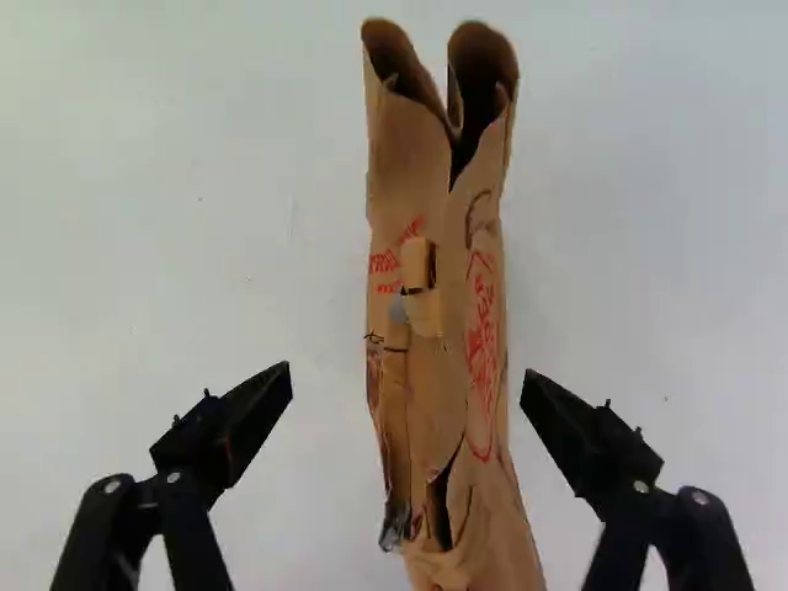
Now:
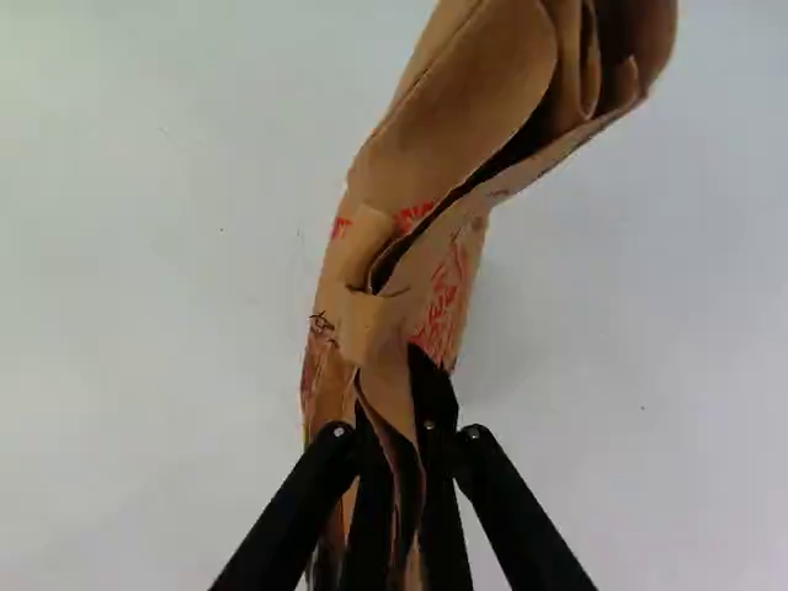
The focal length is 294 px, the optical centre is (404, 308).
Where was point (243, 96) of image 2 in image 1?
[227, 34]
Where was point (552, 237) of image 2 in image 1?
[582, 205]
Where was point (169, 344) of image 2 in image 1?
[154, 321]
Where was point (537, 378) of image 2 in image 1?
[556, 363]
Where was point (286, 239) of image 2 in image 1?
[279, 204]
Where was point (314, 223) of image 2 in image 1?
[311, 186]
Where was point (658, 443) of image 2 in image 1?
[681, 434]
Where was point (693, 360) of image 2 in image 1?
[727, 346]
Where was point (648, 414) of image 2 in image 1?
[673, 403]
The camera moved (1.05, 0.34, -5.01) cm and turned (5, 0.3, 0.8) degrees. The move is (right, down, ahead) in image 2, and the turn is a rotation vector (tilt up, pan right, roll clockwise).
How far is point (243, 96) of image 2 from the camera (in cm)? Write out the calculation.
In image 1: (227, 34)
Lens distortion: too large to triangulate
Depth by eye ≈ 51.8 cm
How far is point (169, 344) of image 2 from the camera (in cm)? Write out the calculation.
In image 1: (154, 321)
Lens distortion: small
Without the rotation = (154, 321) rotated by (-5, -0.3, -0.8) degrees = (150, 351)
Disparity in x = 150 − 169 = -19 px
Pixels from centre = 150 − 404 = -254 px
Depth = (focal length × move right − pixels from centre × move ahead) ÷ disparity = (294 × 1.05 − (-254) × (-5.01)) ÷ (-19) = (308.7 − 1272.54) ÷ (-19) = -963.84 ÷ (-19) = 50.7 cm
